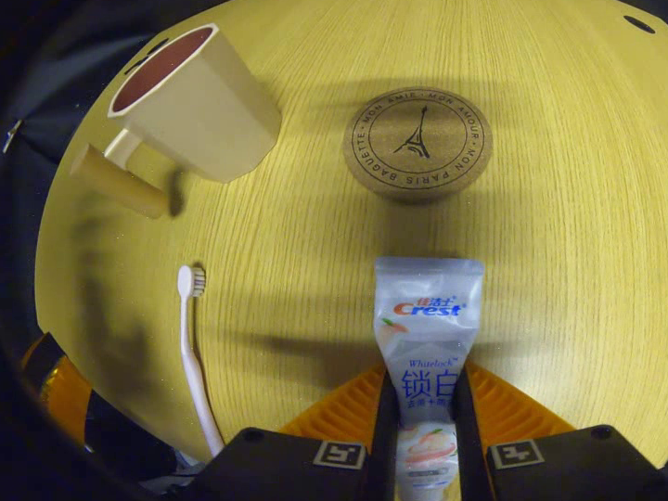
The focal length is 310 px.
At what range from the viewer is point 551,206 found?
0.13 meters

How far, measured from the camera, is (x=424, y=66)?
0.18 meters

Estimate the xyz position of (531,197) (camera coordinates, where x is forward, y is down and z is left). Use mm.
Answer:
(139, -34, -109)

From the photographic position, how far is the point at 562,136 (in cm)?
13.8

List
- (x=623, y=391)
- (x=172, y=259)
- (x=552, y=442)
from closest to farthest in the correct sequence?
1. (x=552, y=442)
2. (x=623, y=391)
3. (x=172, y=259)

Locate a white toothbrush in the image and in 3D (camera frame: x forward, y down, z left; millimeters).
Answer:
(196, 381), at (176, 102, 104)

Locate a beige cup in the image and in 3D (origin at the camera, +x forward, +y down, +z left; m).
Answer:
(196,106), at (0.129, -0.082, 0.079)

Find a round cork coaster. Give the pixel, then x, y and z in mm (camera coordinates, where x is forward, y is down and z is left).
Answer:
[418,144], at (165, -73, -49)

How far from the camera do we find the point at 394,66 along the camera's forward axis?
190mm

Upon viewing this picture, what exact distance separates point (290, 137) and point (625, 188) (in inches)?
9.17

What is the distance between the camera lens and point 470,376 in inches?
4.51

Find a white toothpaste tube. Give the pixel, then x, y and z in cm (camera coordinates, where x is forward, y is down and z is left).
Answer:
[427, 332], at (11.9, 4.1, -3.8)

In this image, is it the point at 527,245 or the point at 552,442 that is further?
the point at 527,245

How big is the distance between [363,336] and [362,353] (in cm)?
1.1

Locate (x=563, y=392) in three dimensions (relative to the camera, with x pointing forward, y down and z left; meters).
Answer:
(0.109, 0.093, -0.116)

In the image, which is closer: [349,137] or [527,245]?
[527,245]

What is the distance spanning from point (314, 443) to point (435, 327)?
0.245 feet

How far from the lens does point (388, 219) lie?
0.16 metres

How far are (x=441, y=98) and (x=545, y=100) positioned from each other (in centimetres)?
7.9

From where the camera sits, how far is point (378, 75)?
191 mm

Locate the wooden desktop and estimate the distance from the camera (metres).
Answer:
(609,203), 0.120 metres

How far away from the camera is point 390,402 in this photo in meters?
0.11
